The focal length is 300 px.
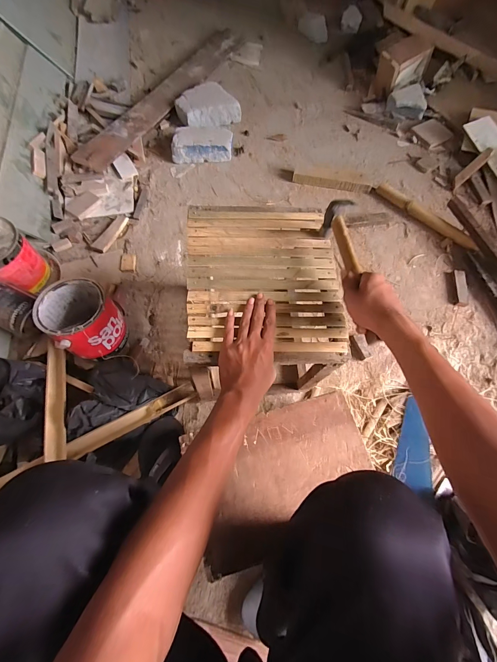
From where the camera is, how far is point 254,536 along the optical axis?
48.6 cm

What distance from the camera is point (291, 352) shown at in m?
0.47

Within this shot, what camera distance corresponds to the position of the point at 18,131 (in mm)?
945

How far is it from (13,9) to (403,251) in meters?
1.68

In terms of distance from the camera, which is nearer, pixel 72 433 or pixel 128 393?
pixel 72 433

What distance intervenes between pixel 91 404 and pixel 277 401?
43.0 cm

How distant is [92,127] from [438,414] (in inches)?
54.64

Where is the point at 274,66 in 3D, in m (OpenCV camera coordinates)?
(0.117, -1.187, 1.334)

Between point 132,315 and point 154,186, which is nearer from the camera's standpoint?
point 132,315

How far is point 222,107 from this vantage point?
1.11 m

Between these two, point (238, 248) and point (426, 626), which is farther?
point (238, 248)

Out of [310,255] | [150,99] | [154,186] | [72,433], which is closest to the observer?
[310,255]

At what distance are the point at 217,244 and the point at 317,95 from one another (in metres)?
1.13

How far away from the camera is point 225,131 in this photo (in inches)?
39.95

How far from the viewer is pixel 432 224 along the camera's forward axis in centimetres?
96.1

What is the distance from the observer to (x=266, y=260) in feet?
1.75

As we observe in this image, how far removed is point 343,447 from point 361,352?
0.32 m

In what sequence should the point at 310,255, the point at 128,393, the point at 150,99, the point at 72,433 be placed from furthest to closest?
1. the point at 150,99
2. the point at 128,393
3. the point at 72,433
4. the point at 310,255

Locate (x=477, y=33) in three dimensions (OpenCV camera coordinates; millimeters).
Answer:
(980, -1275, 1275)

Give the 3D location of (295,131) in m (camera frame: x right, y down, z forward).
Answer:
(0.182, -0.768, 1.149)

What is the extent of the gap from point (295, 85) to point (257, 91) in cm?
16.9

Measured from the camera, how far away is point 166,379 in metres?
0.75

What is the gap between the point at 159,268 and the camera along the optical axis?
896 mm
